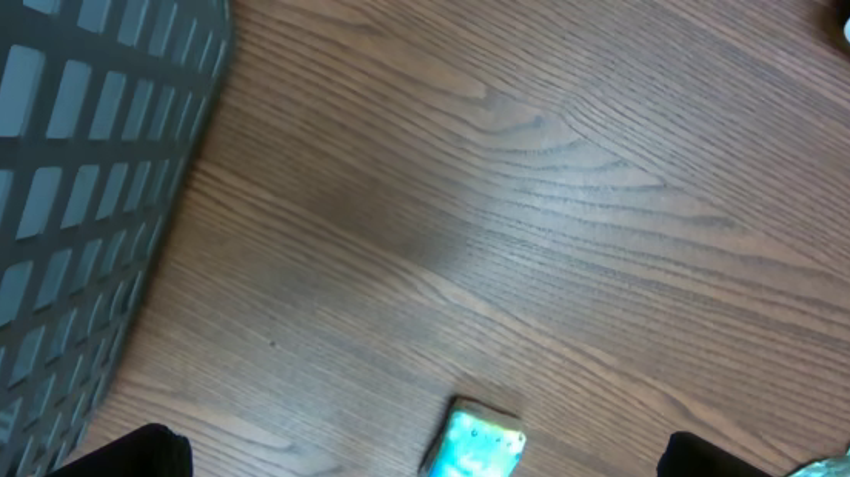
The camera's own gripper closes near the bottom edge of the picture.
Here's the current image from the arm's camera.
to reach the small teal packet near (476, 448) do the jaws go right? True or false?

true

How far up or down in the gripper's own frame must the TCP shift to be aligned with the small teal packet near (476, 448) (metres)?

down by 0.179 m

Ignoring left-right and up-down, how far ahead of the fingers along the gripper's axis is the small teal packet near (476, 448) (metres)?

0.181 m

